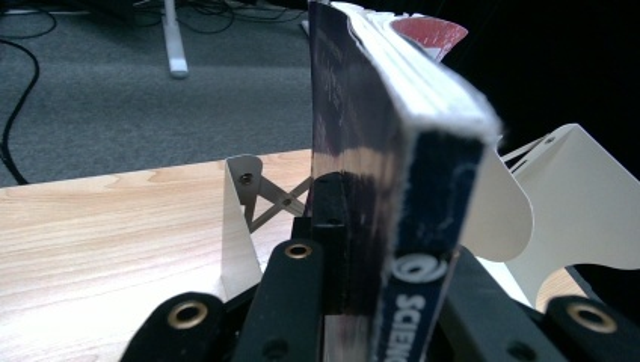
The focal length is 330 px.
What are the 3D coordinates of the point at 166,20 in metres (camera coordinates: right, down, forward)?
(-0.710, -0.746, 1.504)

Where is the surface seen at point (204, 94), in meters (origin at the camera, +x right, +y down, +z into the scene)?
(-0.487, -0.368, 1.375)

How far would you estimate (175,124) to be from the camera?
4.059 feet

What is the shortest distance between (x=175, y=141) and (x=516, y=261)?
113.5 cm

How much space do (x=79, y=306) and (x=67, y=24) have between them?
5.387 feet

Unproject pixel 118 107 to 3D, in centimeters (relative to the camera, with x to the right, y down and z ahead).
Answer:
(-75.0, -27.4, 121.0)

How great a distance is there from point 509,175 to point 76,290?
1.224 feet

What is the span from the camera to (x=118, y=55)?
4.518 feet

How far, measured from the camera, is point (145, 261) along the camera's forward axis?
30.0 centimetres

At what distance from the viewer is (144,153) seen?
112.7cm

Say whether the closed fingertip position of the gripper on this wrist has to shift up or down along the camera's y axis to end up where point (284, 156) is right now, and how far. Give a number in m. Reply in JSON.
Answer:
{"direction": "up", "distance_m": 0.040}

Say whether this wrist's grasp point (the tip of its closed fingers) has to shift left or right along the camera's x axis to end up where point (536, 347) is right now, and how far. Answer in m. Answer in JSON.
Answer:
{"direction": "right", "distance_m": 0.023}

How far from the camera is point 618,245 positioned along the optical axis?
0.298m

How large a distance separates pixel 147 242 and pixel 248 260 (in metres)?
0.189

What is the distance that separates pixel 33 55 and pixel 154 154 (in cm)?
66.9

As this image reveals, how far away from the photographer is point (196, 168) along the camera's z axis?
37.5 cm

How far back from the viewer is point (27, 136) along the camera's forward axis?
104.7 centimetres

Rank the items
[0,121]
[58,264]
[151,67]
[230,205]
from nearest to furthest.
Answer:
1. [230,205]
2. [58,264]
3. [0,121]
4. [151,67]

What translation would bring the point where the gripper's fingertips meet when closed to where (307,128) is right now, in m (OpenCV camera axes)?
(-0.066, -0.234, 1.303)

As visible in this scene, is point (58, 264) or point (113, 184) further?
point (113, 184)

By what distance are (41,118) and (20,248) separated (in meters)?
1.102

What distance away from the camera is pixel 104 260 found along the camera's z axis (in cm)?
29.1

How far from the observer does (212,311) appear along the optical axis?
6.2cm

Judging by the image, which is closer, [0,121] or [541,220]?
[541,220]

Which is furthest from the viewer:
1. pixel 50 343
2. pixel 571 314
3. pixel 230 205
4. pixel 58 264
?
pixel 58 264

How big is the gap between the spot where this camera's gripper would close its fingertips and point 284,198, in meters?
0.139

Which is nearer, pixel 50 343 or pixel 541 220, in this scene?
pixel 50 343
